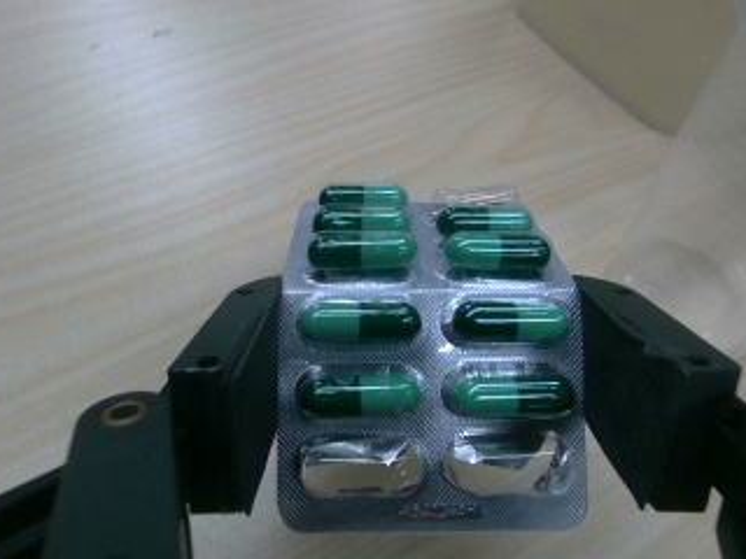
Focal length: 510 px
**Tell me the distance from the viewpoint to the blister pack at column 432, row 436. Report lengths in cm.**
about 8.6 cm

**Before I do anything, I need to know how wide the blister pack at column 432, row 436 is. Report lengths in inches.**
about 2.1 in

